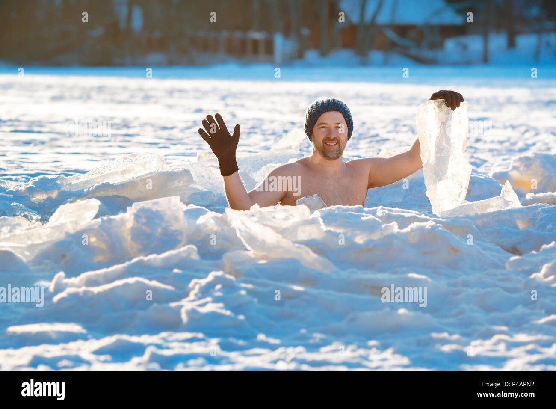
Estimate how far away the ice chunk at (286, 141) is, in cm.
662.5
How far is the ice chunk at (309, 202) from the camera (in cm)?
431.6
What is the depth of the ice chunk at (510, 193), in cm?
473.0
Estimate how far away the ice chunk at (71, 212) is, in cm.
409.4
